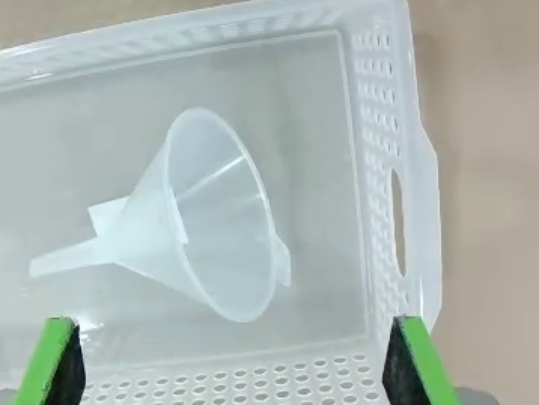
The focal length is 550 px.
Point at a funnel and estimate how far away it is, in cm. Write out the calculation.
Location: (223, 214)
Edges: (126, 196), (249, 321)
Apparent size = √((249 - 126)² + (321 - 196)²) = 175 px
Real size ≈ 10.4 cm
Distance = focal length × real size / apparent size = 550 × 10.4 / 175 = 32.7 cm
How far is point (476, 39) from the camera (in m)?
0.272
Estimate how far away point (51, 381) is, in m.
0.108
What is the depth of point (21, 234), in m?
0.312
